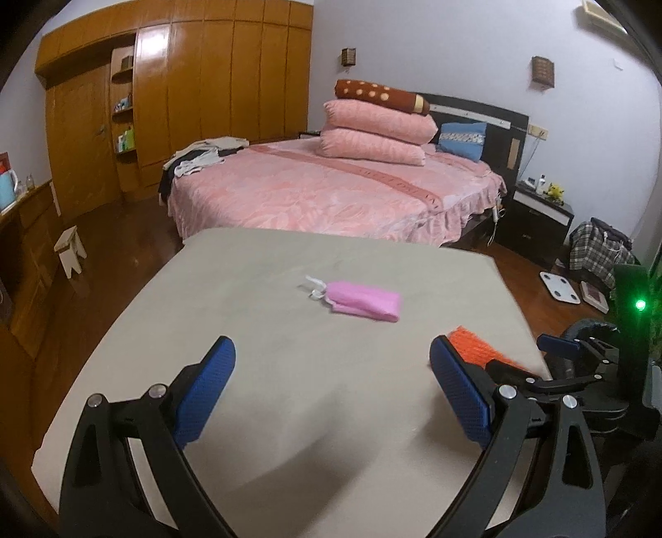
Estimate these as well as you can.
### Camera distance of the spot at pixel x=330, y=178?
0.948 meters.

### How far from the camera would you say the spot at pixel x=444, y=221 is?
0.971 meters.

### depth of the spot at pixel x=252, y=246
0.422 meters.

